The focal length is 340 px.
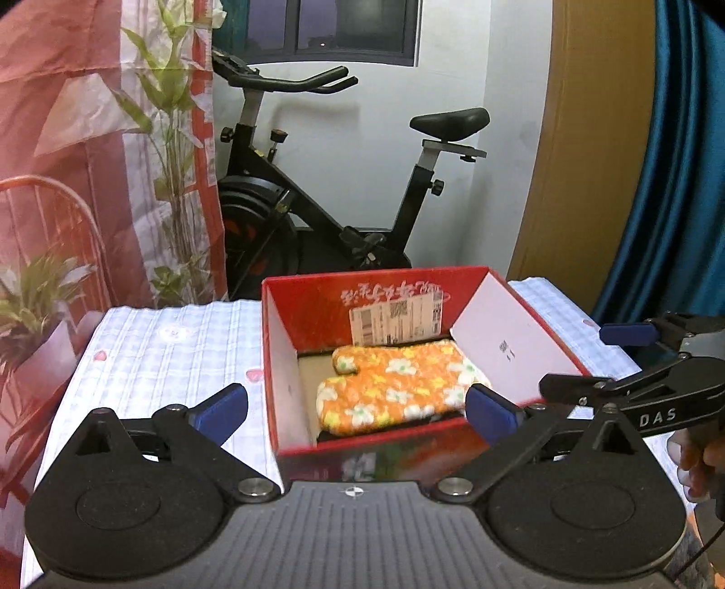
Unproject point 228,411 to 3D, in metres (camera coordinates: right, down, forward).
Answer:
(-0.045, 0.038, 0.112)

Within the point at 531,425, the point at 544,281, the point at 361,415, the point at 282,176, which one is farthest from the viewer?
the point at 282,176

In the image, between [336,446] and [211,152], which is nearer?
[336,446]

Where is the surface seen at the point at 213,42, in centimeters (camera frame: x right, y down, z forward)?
(-60.6, -112.8, 102.0)

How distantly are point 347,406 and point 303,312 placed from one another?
13.4 cm

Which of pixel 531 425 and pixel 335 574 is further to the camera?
pixel 531 425

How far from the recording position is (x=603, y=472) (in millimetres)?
52

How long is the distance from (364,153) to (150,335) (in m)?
1.05

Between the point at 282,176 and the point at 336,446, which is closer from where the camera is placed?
the point at 336,446

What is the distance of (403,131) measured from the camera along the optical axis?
117.4 cm

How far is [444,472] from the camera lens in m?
0.28

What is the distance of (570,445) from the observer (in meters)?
0.08

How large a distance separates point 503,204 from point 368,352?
841 millimetres

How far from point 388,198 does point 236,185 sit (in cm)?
60.8

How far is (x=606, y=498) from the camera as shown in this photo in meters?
0.04

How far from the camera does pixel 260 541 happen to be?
0.04 meters

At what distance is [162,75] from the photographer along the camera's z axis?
534 mm

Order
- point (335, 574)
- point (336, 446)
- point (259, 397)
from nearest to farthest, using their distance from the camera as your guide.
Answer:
point (335, 574), point (336, 446), point (259, 397)

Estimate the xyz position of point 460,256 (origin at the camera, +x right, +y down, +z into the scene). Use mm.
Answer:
(461, -220, 1425)

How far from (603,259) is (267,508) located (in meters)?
1.00

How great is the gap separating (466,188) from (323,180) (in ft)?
1.92

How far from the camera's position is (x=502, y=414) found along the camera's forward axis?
101 millimetres

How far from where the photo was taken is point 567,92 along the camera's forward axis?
0.53 meters
